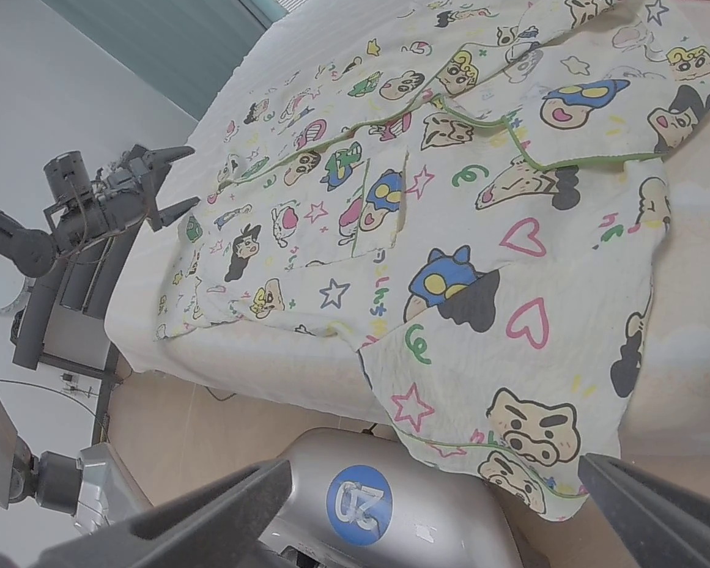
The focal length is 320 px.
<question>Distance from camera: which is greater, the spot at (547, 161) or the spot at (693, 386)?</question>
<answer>The spot at (547, 161)</answer>
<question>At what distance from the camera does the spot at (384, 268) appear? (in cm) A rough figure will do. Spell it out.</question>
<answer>Twenty centimetres</answer>
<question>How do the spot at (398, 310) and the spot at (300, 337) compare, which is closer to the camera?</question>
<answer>The spot at (398, 310)</answer>
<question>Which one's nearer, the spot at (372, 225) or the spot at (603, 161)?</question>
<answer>The spot at (603, 161)</answer>
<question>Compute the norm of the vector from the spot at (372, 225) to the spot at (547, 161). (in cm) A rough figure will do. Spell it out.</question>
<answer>Twelve centimetres</answer>
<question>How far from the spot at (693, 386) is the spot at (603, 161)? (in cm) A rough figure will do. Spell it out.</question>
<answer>Twelve centimetres</answer>
